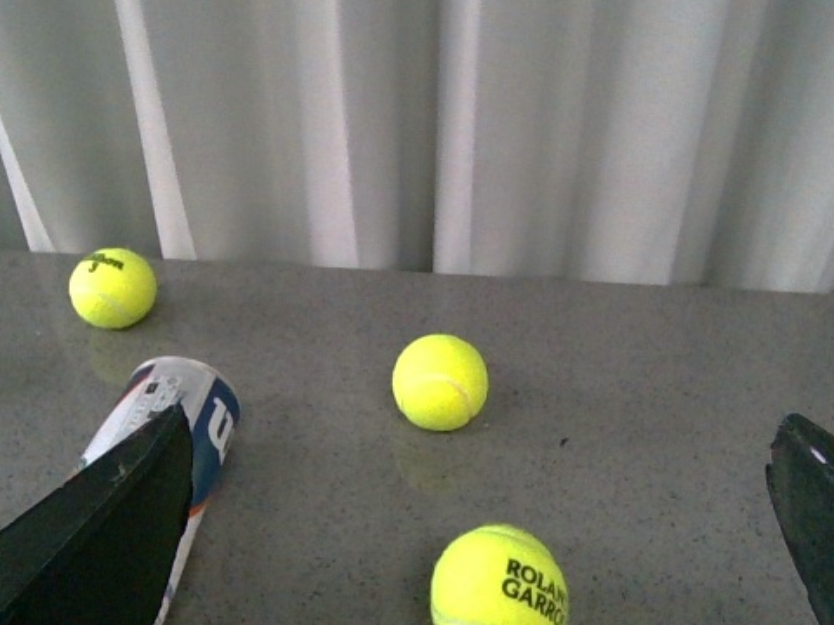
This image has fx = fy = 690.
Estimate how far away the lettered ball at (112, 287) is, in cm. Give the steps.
True span ≈ 6.8 cm
Endpoints: (112, 249), (112, 328)
Apparent span = 328 − 249 = 79 px
Depth = focal length × true span ÷ apparent span = 690 × 6.8 ÷ 79 = 59.4 cm
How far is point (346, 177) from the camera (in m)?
0.645
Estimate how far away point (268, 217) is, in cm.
71.8
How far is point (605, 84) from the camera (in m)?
0.604
